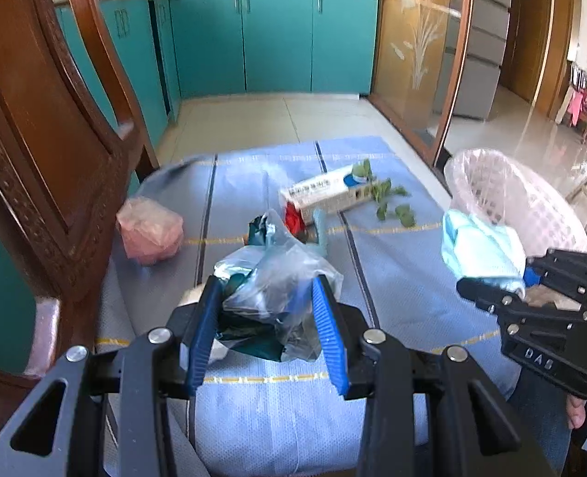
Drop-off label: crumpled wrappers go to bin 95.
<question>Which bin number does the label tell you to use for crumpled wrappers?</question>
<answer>Bin 95</answer>
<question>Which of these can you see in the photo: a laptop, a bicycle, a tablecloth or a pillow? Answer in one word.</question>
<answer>Tablecloth</answer>
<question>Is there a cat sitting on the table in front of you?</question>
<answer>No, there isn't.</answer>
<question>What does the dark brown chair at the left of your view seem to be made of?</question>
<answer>Wood</answer>
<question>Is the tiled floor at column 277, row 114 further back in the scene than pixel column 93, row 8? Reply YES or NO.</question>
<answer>YES</answer>
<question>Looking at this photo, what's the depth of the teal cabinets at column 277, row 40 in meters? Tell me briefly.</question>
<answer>Around 1.37 m.</answer>
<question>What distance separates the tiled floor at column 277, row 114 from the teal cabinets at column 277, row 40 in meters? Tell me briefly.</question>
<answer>It comes to 0.47 m.</answer>
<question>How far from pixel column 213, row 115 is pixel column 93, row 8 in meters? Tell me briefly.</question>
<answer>That's roughly 1.37 m.</answer>
